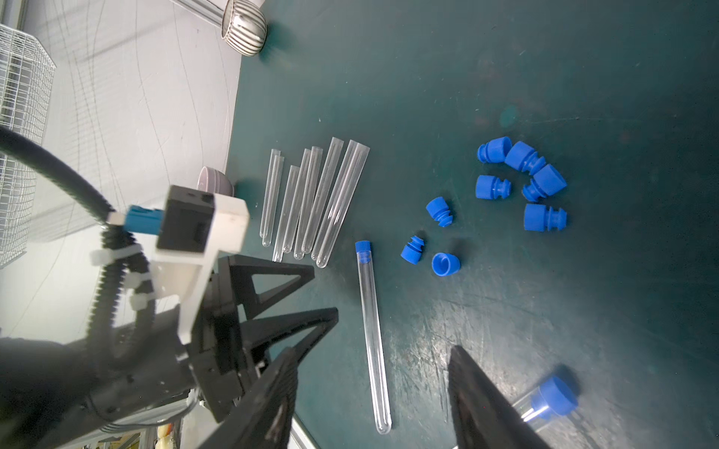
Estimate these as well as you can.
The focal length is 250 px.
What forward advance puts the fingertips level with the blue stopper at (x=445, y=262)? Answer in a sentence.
It's 4.0 inches.
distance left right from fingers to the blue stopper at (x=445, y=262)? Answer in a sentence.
My estimate is 2.4 inches to the right.
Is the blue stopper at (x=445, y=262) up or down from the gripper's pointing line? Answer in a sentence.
It's down.
